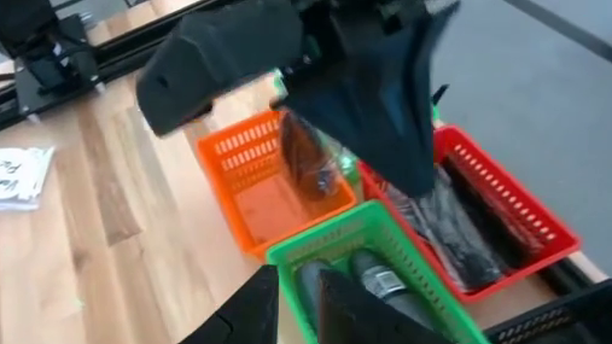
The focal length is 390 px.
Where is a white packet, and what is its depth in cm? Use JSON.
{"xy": [6, 188], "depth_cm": 49.6}
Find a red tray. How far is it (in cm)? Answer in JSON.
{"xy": [520, 210], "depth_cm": 32.9}
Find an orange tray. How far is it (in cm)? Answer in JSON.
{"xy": [268, 214], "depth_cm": 42.2}
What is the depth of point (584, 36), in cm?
156.7
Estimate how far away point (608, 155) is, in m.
1.29
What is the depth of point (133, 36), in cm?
61.7
